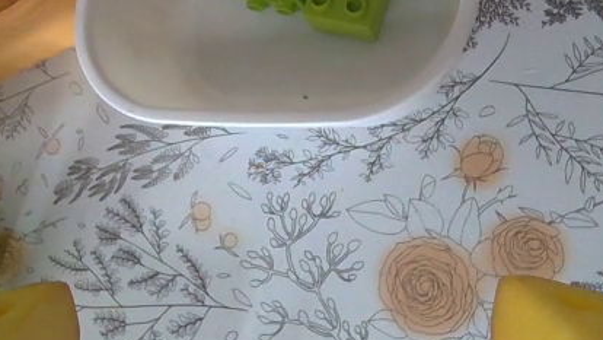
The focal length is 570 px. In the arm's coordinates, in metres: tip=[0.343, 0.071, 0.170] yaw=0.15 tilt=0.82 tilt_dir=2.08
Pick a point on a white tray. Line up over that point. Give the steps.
White tray: pixel (175, 51)
Spot straight below the gripper: (415, 286)
Gap right in the image ≈ -0.108 m
Gap up in the image ≈ 0.114 m
Image right, in the arm's axes = (cos(yaw), sin(yaw)) = (cos(0.15), sin(0.15)) = (0.989, 0.149)
Image up, in the arm's axes = (-sin(yaw), cos(yaw)) = (-0.149, 0.989)
Move = gap right · image right + gap up · image up = -0.108 · (0.989, 0.149) + 0.114 · (-0.149, 0.989) = (-0.124, 0.097) m
New position = tip + move = (0.343, 0.071) + (-0.124, 0.097) = (0.219, 0.168) m
Distance to move = √((-0.124)² + 0.097²) = 0.157 m
Lined up already (within 0.02 m)? 0.157 ≥ 0.02, so no
